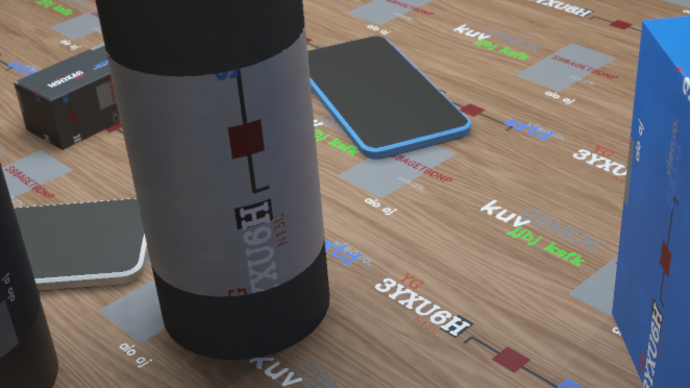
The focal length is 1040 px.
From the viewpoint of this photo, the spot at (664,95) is 0.414 m away.
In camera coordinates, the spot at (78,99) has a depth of 0.687 m.
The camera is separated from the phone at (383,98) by 0.707 m.
